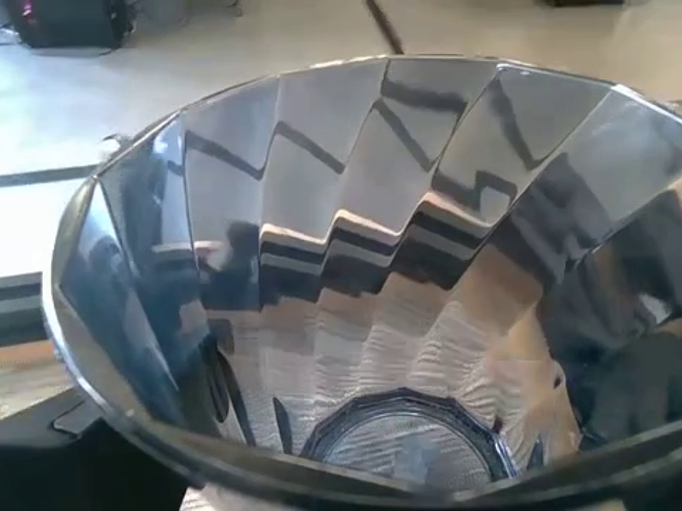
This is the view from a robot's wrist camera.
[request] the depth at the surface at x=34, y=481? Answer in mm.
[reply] approximately 51 millimetres
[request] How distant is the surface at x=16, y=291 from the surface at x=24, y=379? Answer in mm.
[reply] approximately 37 millimetres
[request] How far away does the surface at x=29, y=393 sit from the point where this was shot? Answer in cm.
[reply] approximately 17.5 centimetres
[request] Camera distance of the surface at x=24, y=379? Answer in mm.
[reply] approximately 179 millimetres
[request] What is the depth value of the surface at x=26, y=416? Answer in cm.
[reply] approximately 6.4 centimetres
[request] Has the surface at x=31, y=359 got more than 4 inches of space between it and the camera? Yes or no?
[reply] yes
